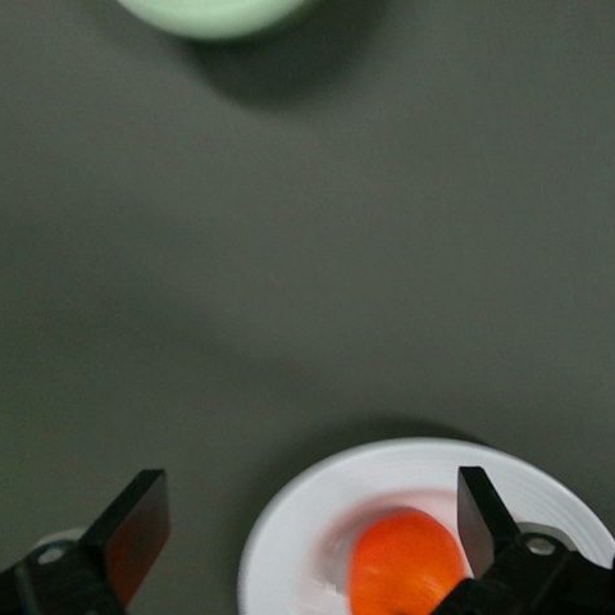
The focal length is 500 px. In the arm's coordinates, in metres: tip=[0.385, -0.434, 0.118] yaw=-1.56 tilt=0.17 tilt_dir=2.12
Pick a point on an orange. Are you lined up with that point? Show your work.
Orange: pixel (406, 557)
Going straight down, the gripper lands at: (359, 381)
Error right in the picture ≈ 0.028 m
Error up in the picture ≈ -0.078 m
Picture right, in the arm's axes = (cos(yaw), sin(yaw)) = (cos(-1.56), sin(-1.56)) = (0.011, -1.000)
Picture up, in the arm's axes = (-sin(yaw), cos(yaw)) = (1.000, 0.011)
Move = error right * picture right + error up * picture up = 0.028 * (0.011, -1.000) + (-0.078) * (1.000, 0.011) = (-0.078, -0.029) m
Target = tip + move = (0.385, -0.434) + (-0.078, -0.029) = (0.307, -0.463) m
Distance to move = sqrt((-0.078)^2 + (-0.029)^2) = 0.083 m
Lined up (within 0.02 m)? 0.083 >= 0.02, so no
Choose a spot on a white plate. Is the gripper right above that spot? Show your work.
White plate: pixel (297, 547)
Going straight down, the gripper lands at: (359, 381)
Error right in the picture ≈ -0.034 m
Error up in the picture ≈ -0.091 m
Picture right, in the arm's axes = (cos(yaw), sin(yaw)) = (cos(-1.56), sin(-1.56)) = (0.011, -1.000)
Picture up, in the arm's axes = (-sin(yaw), cos(yaw)) = (1.000, 0.011)
Move = error right * picture right + error up * picture up = -0.034 * (0.011, -1.000) + (-0.091) * (1.000, 0.011) = (-0.091, 0.033) m
Target = tip + move = (0.385, -0.434) + (-0.091, 0.033) = (0.294, -0.401) m
Distance to move = sqrt((-0.091)^2 + 0.033^2) = 0.097 m
Lined up (within 0.02 m)? 0.097 >= 0.02, so no
